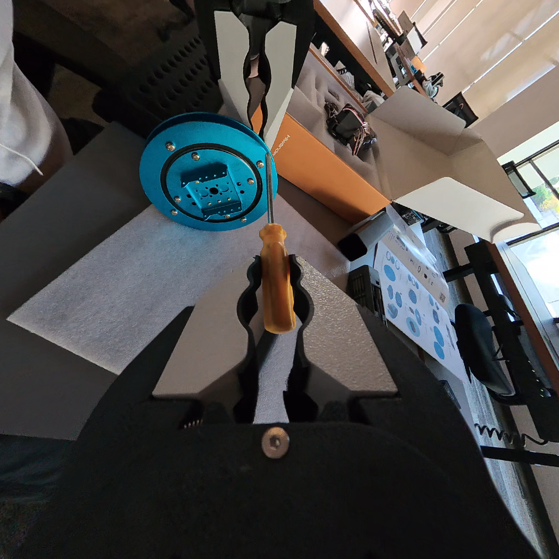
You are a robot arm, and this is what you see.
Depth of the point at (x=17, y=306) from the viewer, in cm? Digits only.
15.9

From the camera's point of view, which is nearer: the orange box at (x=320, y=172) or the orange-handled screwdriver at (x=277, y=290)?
orange-handled screwdriver

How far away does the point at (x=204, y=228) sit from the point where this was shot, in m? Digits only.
0.259

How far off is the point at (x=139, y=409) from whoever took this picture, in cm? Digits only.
6.0

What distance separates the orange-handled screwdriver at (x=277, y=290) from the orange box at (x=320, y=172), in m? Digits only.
0.329

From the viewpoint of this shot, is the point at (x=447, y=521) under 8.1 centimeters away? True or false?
True

